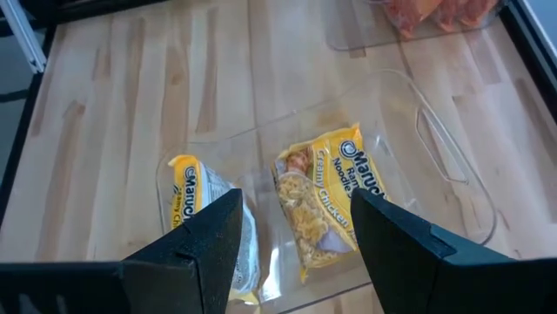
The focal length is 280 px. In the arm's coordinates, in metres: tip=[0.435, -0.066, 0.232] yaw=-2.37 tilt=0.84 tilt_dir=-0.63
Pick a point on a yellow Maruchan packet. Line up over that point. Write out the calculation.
Yellow Maruchan packet: pixel (325, 166)
Spot straight below the gripper: (321, 260)
Gap right in the picture ~ 0.011 m
Gap up in the picture ~ 0.099 m
Picture right, in the arm's axes = (cos(yaw), sin(yaw)) = (cos(-2.37), sin(-2.37)) = (-0.717, -0.697)
Picture up, in the arm's axes = (-sin(yaw), cos(yaw)) = (0.697, -0.717)
Move = gap right * picture right + gap up * picture up = 0.011 * (-0.717, -0.697) + 0.099 * (0.697, -0.717) = (0.061, -0.079) m
New position = tip + move = (0.435, -0.066) + (0.061, -0.079) = (0.496, -0.145) m
Length of the move = sqrt(0.061**2 + (-0.079)**2) = 0.100 m
Lined up to begin with (within 0.02 m)? 0.100 >= 0.02, so no
